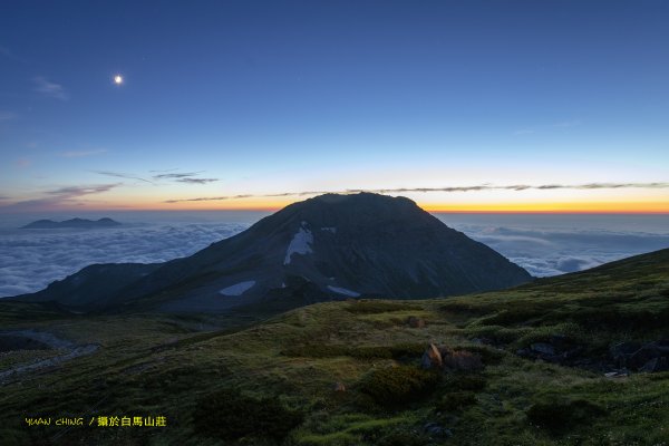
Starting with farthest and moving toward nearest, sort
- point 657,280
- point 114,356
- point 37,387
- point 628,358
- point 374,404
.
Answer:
point 657,280 → point 114,356 → point 37,387 → point 628,358 → point 374,404

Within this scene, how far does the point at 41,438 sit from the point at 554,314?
42590 mm

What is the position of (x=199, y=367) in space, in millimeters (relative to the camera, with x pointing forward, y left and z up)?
(31609, 10709, -11414)

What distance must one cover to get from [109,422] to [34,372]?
25.6 metres

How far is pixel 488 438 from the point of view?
631 inches

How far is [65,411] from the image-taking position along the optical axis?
85.8ft

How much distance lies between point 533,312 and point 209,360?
3358cm

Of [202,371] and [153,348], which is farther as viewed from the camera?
[153,348]

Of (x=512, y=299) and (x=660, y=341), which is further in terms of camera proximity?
(x=512, y=299)

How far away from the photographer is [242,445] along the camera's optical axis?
19.4 metres

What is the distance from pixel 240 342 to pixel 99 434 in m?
18.1

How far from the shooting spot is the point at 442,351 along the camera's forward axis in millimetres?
28891

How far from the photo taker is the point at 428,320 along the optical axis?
52.8m

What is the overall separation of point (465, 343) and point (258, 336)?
21.8 metres

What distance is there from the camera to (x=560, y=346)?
31.5m

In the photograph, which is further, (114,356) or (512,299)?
(512,299)

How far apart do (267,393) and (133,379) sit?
1205 cm

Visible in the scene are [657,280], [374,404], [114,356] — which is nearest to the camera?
[374,404]

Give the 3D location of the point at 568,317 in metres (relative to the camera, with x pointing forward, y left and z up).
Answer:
(38.09, -22.25, -8.98)

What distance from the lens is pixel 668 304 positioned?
34250 millimetres

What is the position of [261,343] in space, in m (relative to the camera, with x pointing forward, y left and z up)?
(40.78, 7.45, -12.34)

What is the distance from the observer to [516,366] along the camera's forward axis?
27234 millimetres

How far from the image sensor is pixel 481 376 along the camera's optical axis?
25.0 meters
